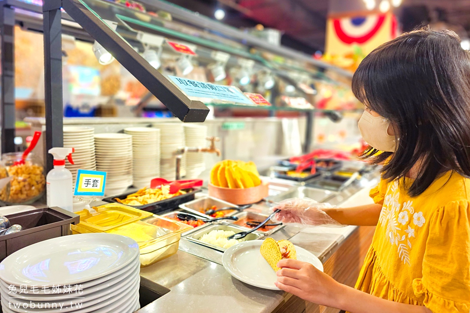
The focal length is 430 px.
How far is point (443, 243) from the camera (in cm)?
86.6
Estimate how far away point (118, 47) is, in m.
1.015
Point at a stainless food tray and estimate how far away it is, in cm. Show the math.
Pixel: (217, 226)
Edges: (183, 235), (263, 235)
Size in the image = 263 - 183 = 80 px
Actual size: about 24.5 cm
Distance from the camera = focal length * actual size / size in the image = 430 * 24.5 / 80 = 131.7 cm
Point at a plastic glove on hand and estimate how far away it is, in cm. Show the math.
Pixel: (303, 212)
Edges: (271, 208), (341, 225)
Size in the image = sqrt((341 - 271)^2 + (225 - 208)^2) = 72 px
Actual size: about 22.7 cm
Distance from the camera = focal length * actual size / size in the image = 430 * 22.7 / 72 = 135.6 cm
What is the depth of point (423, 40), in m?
0.919
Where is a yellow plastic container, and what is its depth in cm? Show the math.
Pixel: (147, 237)
Edges: (72, 228), (179, 239)
Size in the image = sqrt((179 - 72)^2 + (239 - 228)^2) = 108 px
Actual size: about 27.6 cm
Distance from the camera = focal length * actual size / size in the image = 430 * 27.6 / 108 = 109.9 cm
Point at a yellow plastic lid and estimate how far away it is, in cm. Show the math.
Pixel: (110, 216)
Edges: (80, 219), (151, 213)
Size in the image = sqrt((151 - 80)^2 + (219 - 213)^2) = 71 px
Actual size: about 19.7 cm
Distance from the camera = focal length * actual size / size in the image = 430 * 19.7 / 71 = 119.3 cm
